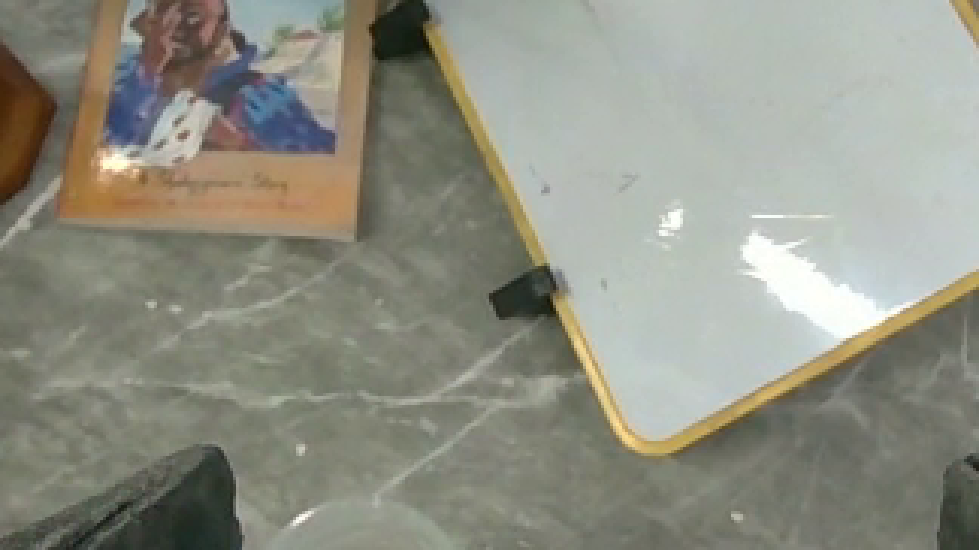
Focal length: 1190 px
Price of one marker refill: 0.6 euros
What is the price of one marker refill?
0.6 euros
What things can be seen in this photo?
A book, a whiteboard with black clips, part of a brown wooden-looking object, a clear round object and dark gripper fingers are seen on a grey marbled surface.
how far ahead of the gripper tips is the gold-framed white board seen at <732, 67> along its axis
Measure in centimetres. Number only.
32.4
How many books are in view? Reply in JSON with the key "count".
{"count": 1}
Must the end effector translate rightward to align with the gold-framed white board seen at <732, 67>?
Yep
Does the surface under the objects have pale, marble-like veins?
Yes, the surface has pale, marble-like veins.
